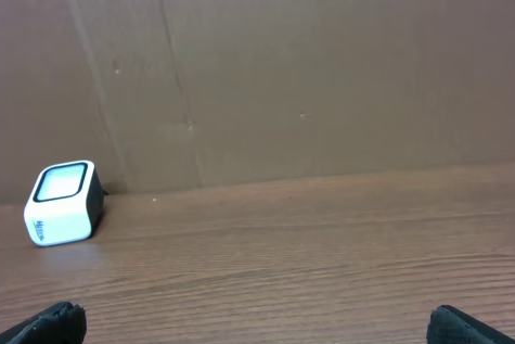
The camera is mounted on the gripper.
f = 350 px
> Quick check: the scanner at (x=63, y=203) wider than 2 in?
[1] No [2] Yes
2
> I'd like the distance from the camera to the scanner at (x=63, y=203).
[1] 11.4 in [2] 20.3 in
2
